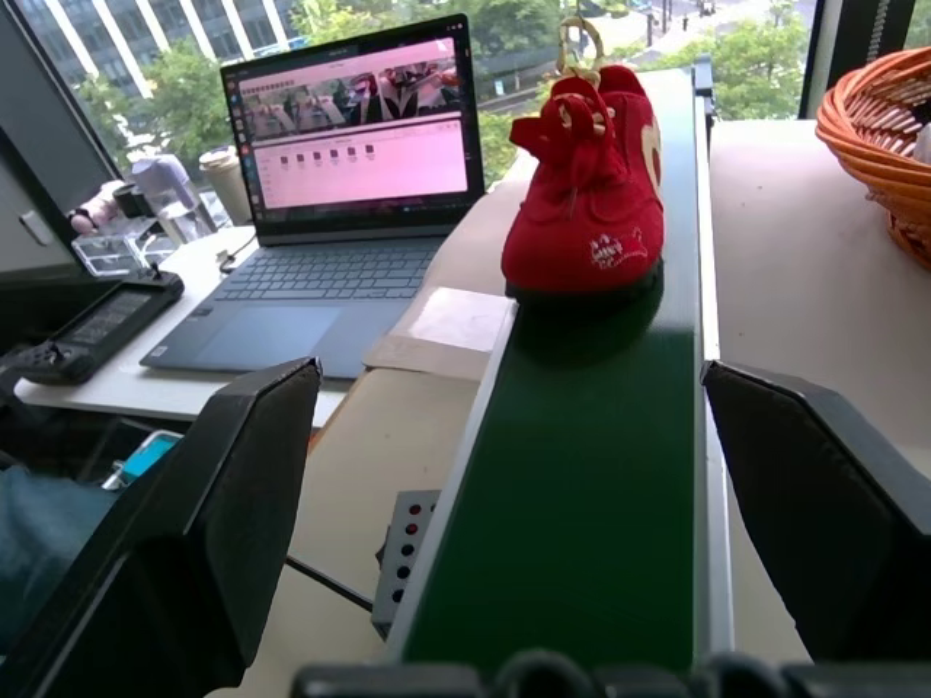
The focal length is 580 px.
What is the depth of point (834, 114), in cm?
35.5
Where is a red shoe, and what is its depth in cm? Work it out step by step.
Position in the image: (586, 231)
Edge pixels: (582, 79), (582, 298)
Span in the image = 298 − 79 = 219 px
Physical span ≈ 10.3 cm
Depth = focal length × physical span / span in the image = 580 × 10.3 / 219 = 27.3 cm
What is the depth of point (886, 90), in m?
0.373
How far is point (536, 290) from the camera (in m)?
0.273
